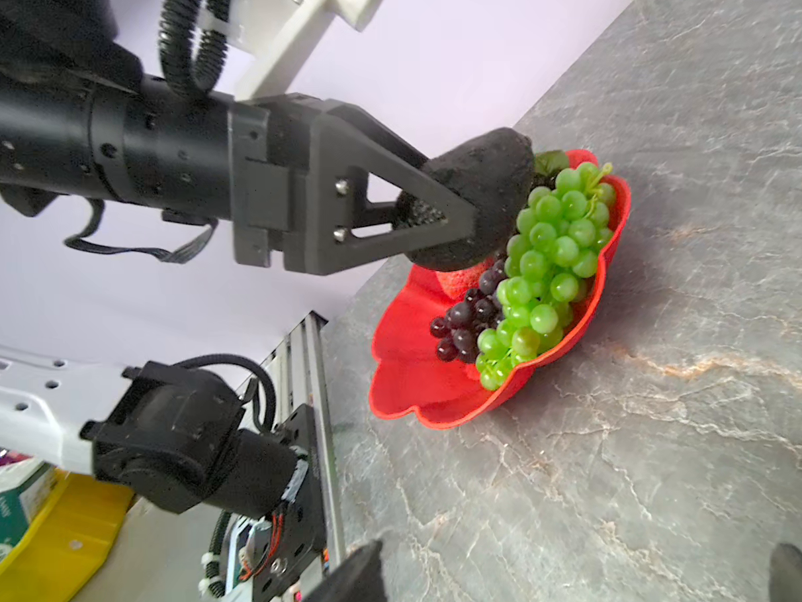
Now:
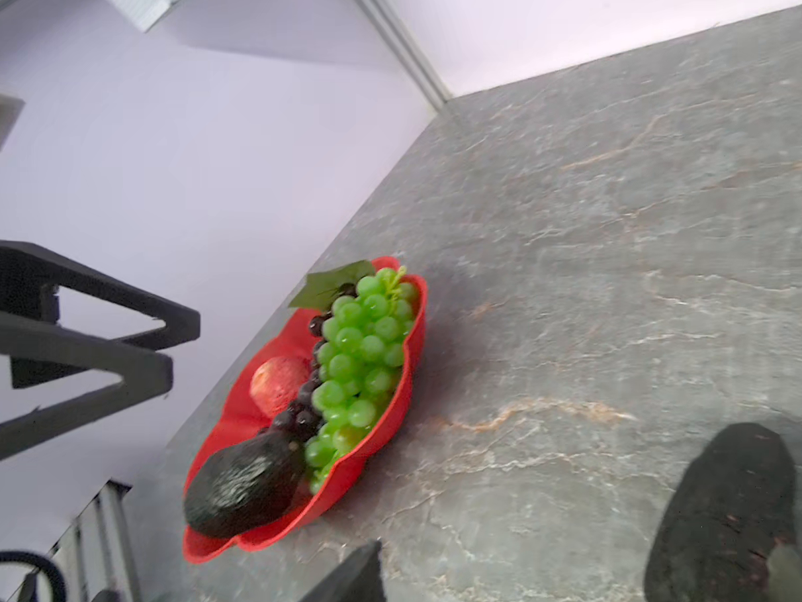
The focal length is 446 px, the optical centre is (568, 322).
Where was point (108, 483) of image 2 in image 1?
[311, 313]
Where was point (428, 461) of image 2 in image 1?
[603, 389]
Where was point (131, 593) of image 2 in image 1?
[323, 413]
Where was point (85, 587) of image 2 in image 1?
[291, 395]
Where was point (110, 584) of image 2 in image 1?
[308, 400]
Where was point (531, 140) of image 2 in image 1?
[770, 28]
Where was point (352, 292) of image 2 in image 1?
[547, 183]
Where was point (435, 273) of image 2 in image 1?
[626, 179]
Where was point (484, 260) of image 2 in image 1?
[690, 173]
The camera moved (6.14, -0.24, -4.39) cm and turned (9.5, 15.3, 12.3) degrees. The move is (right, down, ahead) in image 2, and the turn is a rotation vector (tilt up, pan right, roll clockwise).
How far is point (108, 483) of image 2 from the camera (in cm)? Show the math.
In image 1: (311, 313)
Lens distortion: small, but non-square pixels can throw off triangulation
Estimated depth ~ 58.9 cm
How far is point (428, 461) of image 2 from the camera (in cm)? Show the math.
In image 1: (603, 389)
Lens distortion: small, but non-square pixels can throw off triangulation
Estimated depth ~ 32.4 cm
